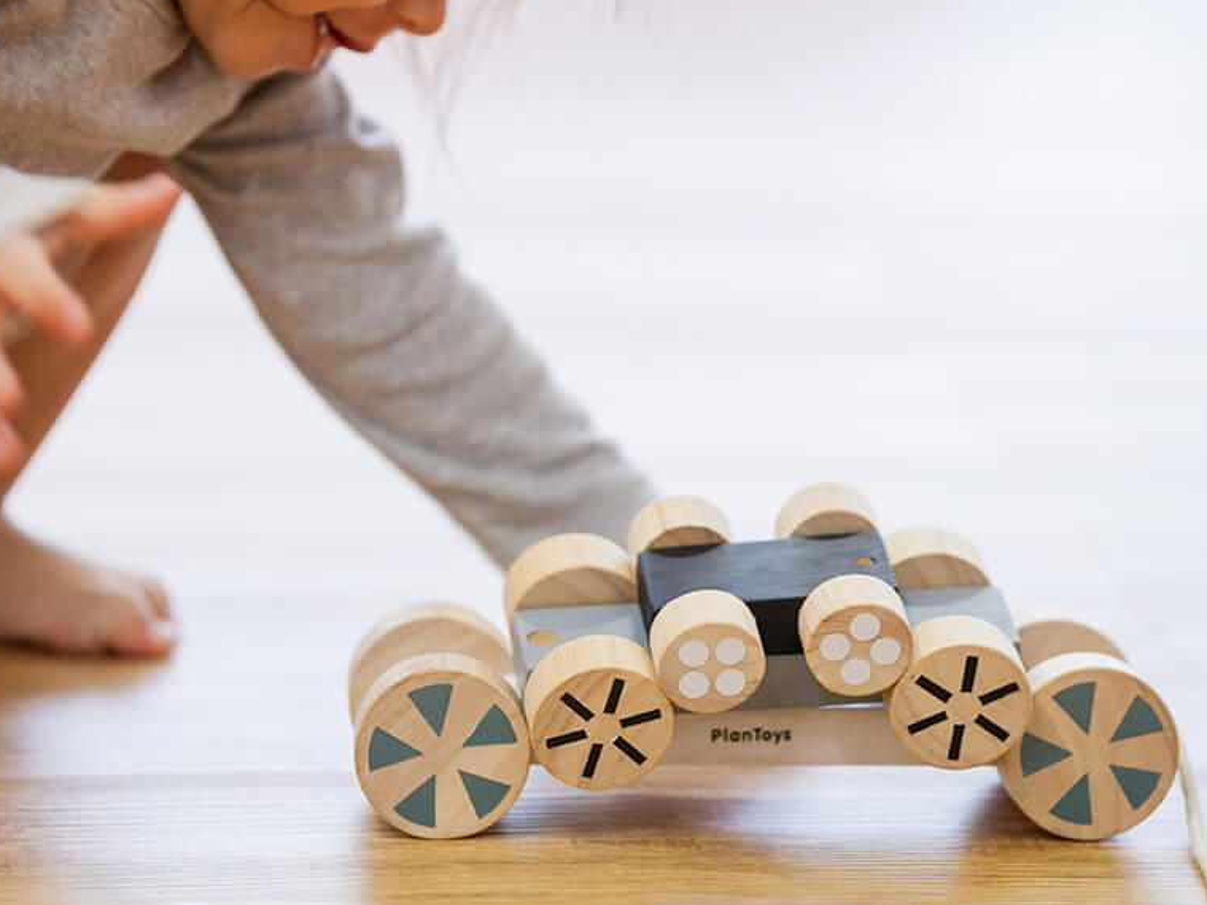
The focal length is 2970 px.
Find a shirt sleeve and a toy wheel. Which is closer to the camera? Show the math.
Shirt sleeve: at (398, 320), depth ~ 96.2 cm
Toy wheel: at (1091, 748), depth ~ 81.7 cm
Comparison: 81.7 < 96.2
Answer: toy wheel
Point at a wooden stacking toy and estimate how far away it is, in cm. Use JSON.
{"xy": [752, 673], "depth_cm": 79.8}
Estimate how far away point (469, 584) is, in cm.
103.6
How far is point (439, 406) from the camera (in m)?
0.968
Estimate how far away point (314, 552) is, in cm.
106.8
